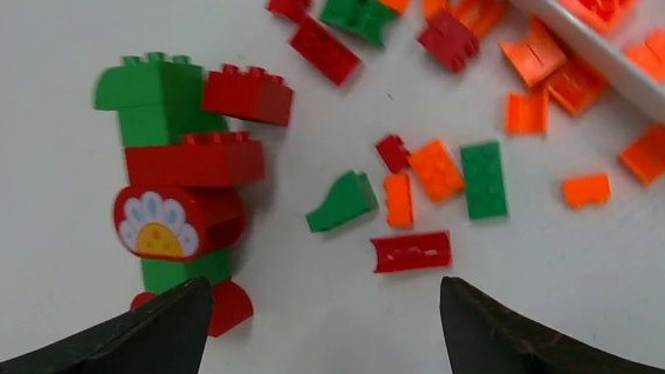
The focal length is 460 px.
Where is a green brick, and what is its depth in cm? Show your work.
Location: (163, 274)
Endpoints: (144, 277), (229, 266)
Size in pixels = sqrt((229 - 144)^2 + (277 - 266)^2) = 86 px
Physical size ≈ 4.4 cm
Distance = focal length * physical size / size in pixels = 460 * 4.4 / 86 = 23.5 cm
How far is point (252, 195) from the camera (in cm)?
25.2
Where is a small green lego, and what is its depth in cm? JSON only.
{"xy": [351, 9], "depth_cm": 20.2}
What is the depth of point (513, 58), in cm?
17.8
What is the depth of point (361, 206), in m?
0.210
